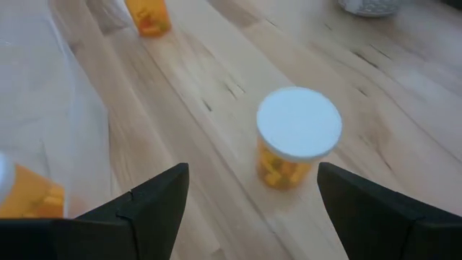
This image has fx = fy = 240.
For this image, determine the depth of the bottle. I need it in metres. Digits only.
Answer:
0.123
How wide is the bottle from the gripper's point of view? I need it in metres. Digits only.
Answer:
0.042
